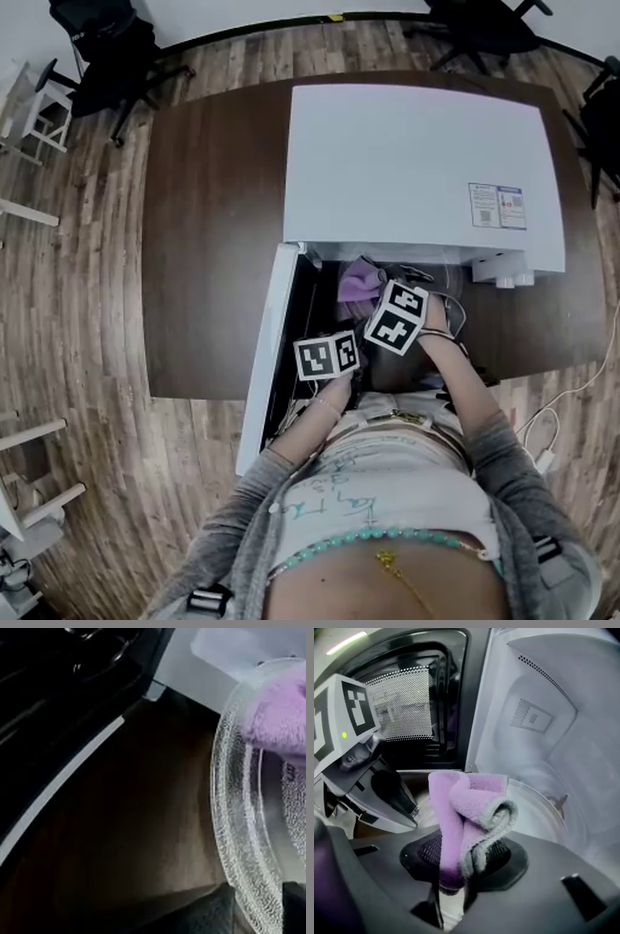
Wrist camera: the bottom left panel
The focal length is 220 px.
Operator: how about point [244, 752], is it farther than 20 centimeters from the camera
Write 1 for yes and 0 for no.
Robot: 0
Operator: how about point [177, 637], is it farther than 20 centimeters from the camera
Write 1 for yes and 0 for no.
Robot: 0
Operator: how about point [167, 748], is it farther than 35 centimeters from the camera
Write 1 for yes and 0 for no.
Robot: 0
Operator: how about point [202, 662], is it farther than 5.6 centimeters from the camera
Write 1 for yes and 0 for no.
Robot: 1
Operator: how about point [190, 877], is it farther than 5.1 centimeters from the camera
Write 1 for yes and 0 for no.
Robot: 1
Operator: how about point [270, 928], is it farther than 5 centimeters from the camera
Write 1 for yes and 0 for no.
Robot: 1
